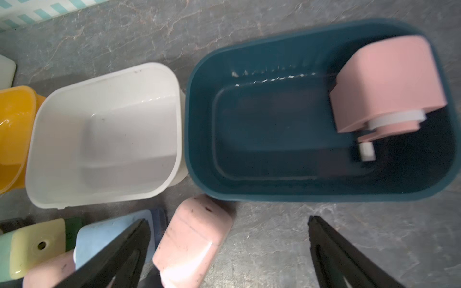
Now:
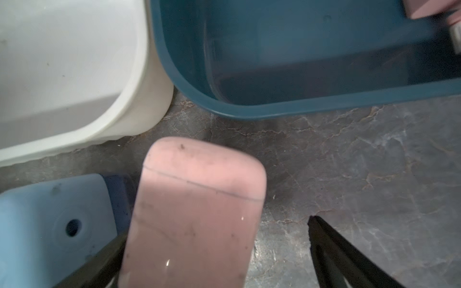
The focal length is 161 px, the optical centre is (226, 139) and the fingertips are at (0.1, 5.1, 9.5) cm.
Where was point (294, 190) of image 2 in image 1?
[261, 234]
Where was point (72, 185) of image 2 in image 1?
[139, 218]
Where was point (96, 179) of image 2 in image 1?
[148, 214]
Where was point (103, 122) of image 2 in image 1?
[158, 191]
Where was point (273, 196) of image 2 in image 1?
[247, 236]
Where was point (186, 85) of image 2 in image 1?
[196, 179]
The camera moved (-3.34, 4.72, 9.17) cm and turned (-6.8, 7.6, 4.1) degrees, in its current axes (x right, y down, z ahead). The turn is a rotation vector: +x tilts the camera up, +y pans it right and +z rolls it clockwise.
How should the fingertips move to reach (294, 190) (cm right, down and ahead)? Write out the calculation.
Same point in image 1: (261, 234)
Lens distortion: small
Without the rotation = (261, 234) rotated by (6.8, -7.6, -4.1) degrees = (243, 206)
Shift in x = 243 - 294 = -51 px
Pixels from centre = 243 - 226 = 17 px
Depth = (focal length * move right - pixels from centre * move ahead) / shift = (161 * (-3.34) - 17 * 9.17) / (-51) = (-537.74 - 155.89) / (-51) = -693.63 / (-51) = 13.6 cm
Right of the camera ≈ 5.7 cm
Down from the camera ≈ 4.0 cm
Offset = (right, down, depth) - fingertips = (5.7, 4.0, 13.6) - (0.1, 5.1, 9.5) = (5.6, -1.1, 4.1) cm
Between the fingers? no
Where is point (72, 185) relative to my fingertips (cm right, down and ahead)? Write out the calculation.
Same point in image 1: (139, 218)
Lens distortion: small
Without the rotation = (139, 218) rotated by (6.8, -7.6, -4.1) degrees = (120, 208)
Shift in x = 120 - 72 = 48 px
Pixels from centre = 120 - 226 = -106 px
Depth = (focal length * move right - pixels from centre * move ahead) / shift = (161 * (-3.34) - (-106) * 9.17) / 48 = (-537.74 - (-972.02)) / 48 = 434.28 / 48 = 9.0 cm
Right of the camera ≈ -8.7 cm
Down from the camera ≈ 2.4 cm
Offset = (right, down, depth) - fingertips = (-8.7, 2.4, 9.0) - (0.1, 5.1, 9.5) = (-8.8, -2.7, -0.5) cm
Between the fingers? no
